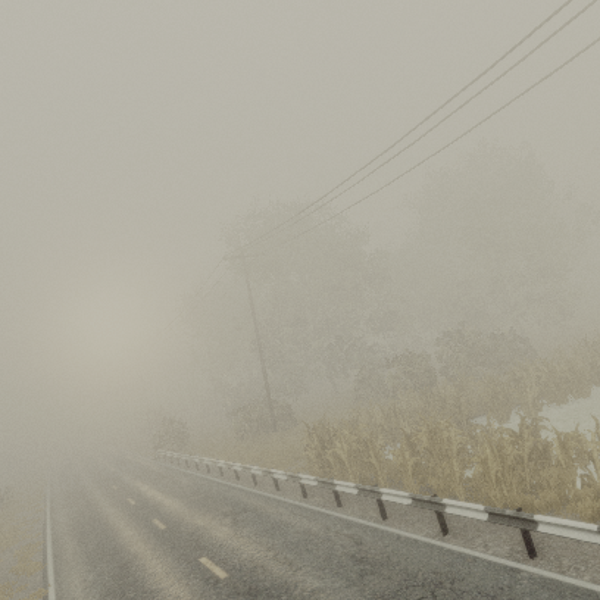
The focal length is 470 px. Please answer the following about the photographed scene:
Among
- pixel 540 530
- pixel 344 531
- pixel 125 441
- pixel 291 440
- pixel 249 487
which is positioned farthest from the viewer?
pixel 125 441

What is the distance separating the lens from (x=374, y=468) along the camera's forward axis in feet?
44.7

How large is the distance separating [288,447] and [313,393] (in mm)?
25432

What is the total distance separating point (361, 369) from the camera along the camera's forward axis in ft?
105

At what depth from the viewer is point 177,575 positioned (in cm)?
1084

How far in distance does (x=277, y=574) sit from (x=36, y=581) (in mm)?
9502

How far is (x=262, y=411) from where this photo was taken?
1334 inches

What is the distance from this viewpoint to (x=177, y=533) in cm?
1414

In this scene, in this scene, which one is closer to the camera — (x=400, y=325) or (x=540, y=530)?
(x=540, y=530)

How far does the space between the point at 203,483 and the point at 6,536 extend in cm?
965

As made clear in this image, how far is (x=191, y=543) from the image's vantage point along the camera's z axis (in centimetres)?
1285

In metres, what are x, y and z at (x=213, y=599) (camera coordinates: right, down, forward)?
(-1.80, 6.20, 9.19)

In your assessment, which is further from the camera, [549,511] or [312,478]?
[312,478]

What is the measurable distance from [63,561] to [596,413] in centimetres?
1962

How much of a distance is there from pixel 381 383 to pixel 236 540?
20.1 metres

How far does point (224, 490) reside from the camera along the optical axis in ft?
60.3

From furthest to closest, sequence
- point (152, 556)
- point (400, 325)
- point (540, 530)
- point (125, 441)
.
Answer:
point (125, 441)
point (400, 325)
point (152, 556)
point (540, 530)

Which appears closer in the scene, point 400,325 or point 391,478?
point 391,478

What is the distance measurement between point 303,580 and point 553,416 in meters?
13.9

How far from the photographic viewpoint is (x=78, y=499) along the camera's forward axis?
82.2 feet
